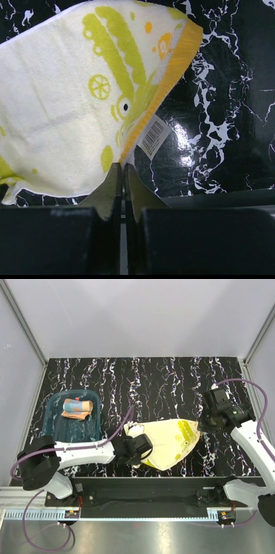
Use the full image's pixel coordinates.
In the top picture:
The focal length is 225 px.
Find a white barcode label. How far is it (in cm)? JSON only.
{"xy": [156, 137], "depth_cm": 31.1}
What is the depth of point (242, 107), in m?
0.276
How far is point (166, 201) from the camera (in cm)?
34.6
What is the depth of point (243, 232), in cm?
3.2
